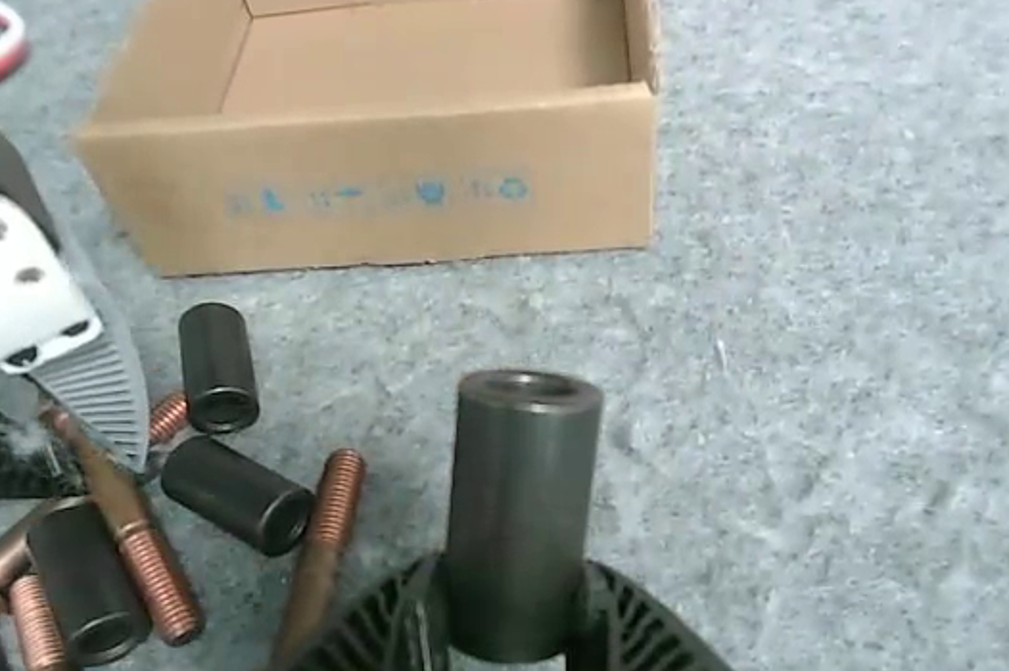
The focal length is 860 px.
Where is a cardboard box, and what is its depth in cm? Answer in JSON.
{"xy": [455, 58], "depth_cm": 31.2}
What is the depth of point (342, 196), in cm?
22.8
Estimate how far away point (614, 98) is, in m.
0.211
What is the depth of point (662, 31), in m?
0.316
